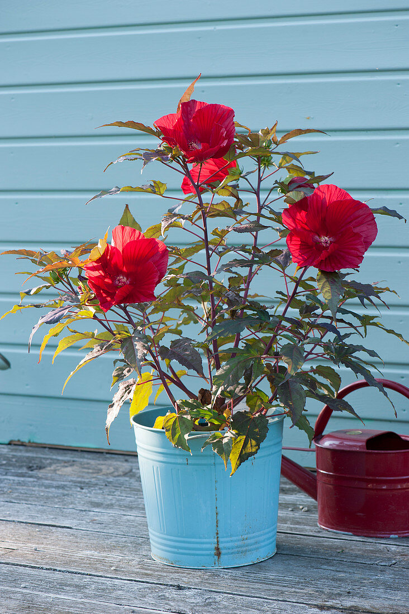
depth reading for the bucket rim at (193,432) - 1.8 m
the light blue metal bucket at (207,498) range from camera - 1.8 m
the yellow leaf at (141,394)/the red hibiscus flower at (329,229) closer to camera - The red hibiscus flower
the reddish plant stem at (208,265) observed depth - 1.8 m
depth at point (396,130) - 2.4 m
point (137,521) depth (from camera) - 2.1 m
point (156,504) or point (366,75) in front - Point (156,504)
